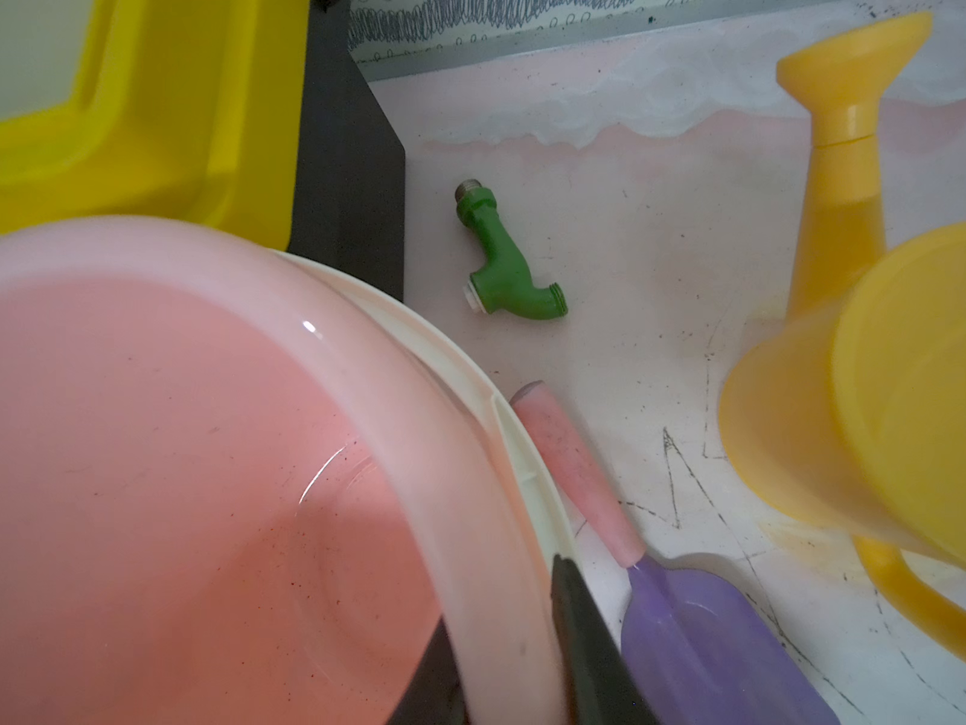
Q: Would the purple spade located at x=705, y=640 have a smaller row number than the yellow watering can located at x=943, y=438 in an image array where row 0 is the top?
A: no
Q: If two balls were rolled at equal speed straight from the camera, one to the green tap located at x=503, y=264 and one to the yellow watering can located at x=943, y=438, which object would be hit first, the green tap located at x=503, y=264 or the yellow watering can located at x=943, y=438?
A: the yellow watering can
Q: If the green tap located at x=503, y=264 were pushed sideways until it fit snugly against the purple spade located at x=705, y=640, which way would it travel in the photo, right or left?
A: right
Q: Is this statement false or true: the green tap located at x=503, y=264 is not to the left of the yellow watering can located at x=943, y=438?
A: false
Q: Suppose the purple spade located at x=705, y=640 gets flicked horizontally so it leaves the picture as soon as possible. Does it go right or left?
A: right
